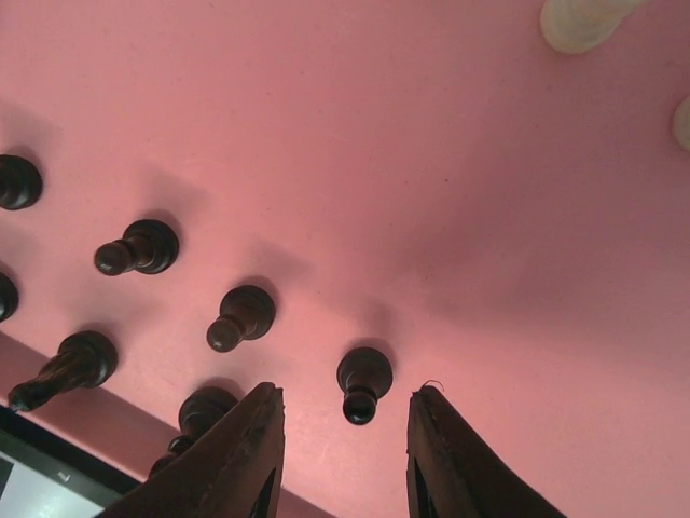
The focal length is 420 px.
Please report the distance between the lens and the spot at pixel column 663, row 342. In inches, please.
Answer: 4.4
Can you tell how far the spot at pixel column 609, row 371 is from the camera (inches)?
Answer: 4.5
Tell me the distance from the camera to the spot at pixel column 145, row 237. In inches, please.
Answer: 4.5
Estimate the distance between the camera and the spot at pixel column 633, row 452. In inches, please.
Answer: 4.7
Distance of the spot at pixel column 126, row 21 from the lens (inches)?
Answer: 4.3
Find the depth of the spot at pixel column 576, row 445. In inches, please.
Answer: 4.7
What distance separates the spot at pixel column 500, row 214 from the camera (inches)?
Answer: 4.3
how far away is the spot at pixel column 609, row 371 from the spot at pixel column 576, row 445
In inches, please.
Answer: 0.9
